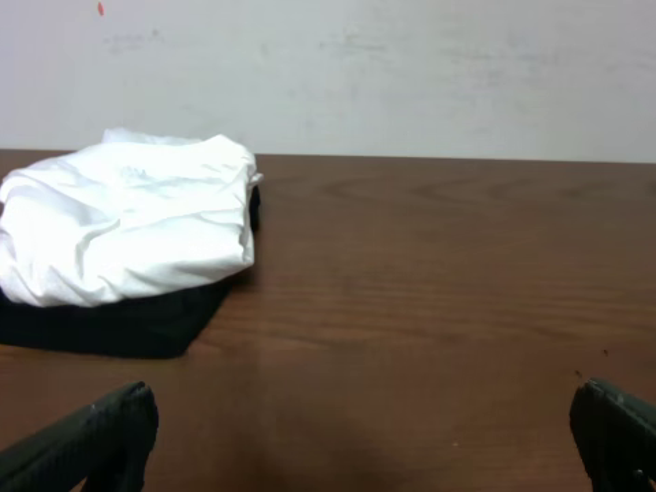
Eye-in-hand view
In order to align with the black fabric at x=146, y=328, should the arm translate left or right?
Left.
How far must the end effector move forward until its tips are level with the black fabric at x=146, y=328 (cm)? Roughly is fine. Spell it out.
Eighteen centimetres.
